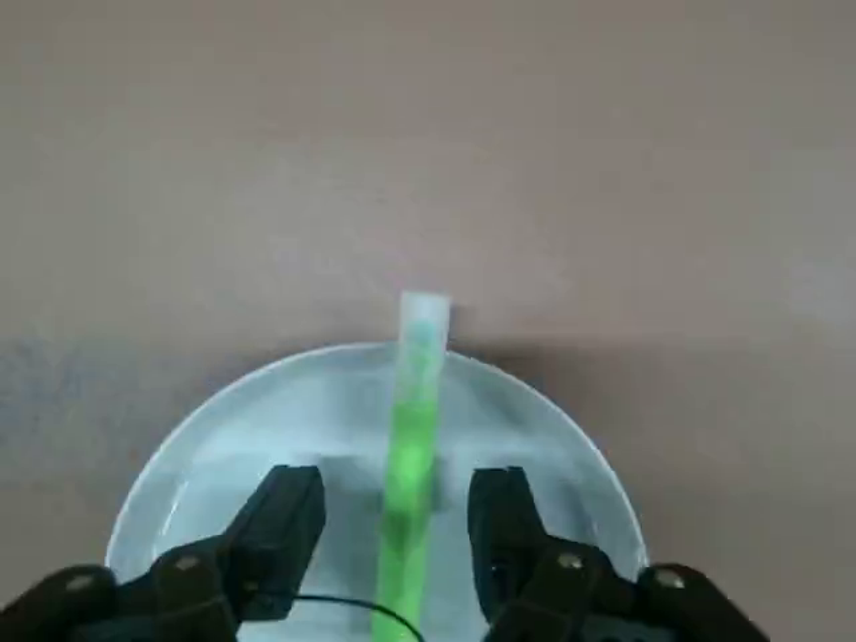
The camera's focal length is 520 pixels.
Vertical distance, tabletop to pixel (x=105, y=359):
0.000 meters
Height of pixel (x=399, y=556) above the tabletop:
0.016 meters
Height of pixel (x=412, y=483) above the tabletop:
0.018 meters
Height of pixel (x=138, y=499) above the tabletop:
0.018 meters
